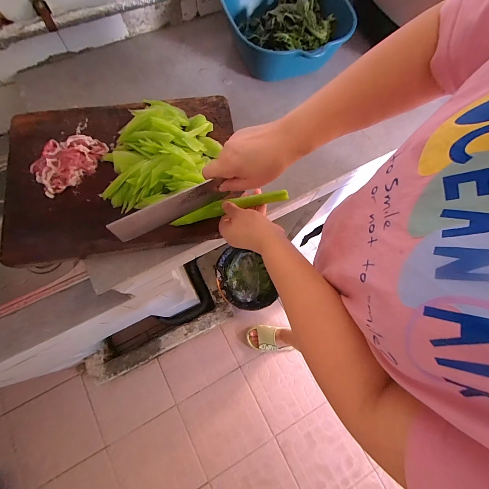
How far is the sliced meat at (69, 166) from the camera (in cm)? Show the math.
Opposite edges: (36, 182), (98, 140)
True span: about 13.2 cm
Apparent span = sqrt((98 - 36)^2 + (182 - 140)^2) = 75 px
Focal length: about 250 px
Distance = focal length * true span / apparent span = 250 * 13.2 / 75 = 44.0 cm
